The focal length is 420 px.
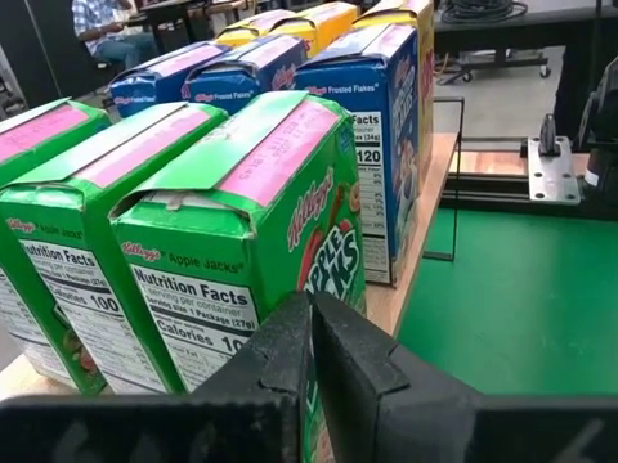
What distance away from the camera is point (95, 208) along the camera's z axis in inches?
4.19

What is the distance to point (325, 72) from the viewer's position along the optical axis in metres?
0.182

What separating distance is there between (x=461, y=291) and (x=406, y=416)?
0.412 m

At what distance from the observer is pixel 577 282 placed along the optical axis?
0.426 metres

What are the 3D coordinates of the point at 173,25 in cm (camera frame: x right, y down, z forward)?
(-134.4, -204.5, 401.2)

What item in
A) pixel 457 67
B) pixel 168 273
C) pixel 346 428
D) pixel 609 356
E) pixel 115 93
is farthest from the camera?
pixel 457 67

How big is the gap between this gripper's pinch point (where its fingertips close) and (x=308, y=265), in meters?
0.012

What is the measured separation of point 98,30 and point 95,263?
15.516 feet

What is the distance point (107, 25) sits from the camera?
3.885m

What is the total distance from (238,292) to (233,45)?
270 mm

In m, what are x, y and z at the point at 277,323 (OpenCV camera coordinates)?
(-0.006, 0.019, 0.084)

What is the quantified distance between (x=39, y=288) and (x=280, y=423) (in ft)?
0.529

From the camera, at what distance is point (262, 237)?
3.44 inches

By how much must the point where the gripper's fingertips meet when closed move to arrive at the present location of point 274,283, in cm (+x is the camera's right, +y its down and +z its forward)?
(-0.8, -0.8, -1.4)

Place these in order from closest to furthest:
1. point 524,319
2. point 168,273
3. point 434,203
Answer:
point 168,273
point 434,203
point 524,319

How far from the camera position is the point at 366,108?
184 mm

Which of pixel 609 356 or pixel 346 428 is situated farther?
pixel 609 356

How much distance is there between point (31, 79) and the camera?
433.7cm

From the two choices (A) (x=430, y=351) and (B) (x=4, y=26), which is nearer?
(A) (x=430, y=351)

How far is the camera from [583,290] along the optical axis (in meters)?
0.417

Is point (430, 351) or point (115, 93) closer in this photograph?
point (115, 93)

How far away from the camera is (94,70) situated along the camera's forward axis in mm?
4878

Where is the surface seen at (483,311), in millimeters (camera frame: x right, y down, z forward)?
(164, 76, 408)

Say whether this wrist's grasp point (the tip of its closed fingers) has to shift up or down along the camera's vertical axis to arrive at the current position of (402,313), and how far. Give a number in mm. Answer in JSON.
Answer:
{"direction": "down", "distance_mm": 24}

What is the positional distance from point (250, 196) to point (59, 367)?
15.1 cm

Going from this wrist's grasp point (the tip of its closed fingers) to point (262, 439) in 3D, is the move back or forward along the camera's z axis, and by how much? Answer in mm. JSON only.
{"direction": "back", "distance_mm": 74}
